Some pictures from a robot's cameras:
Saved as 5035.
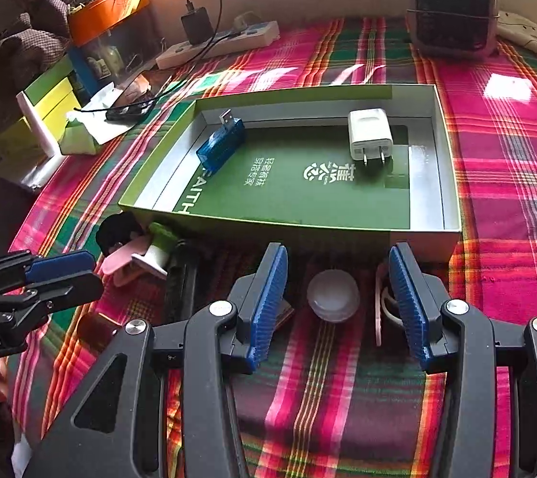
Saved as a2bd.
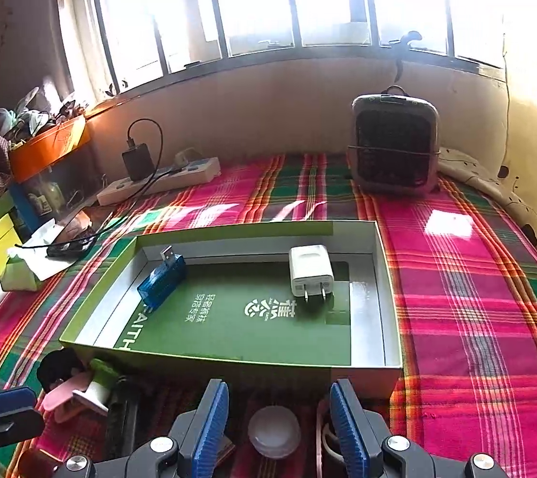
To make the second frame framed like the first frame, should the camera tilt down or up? down
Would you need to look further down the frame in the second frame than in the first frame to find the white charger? yes
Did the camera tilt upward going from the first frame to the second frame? yes
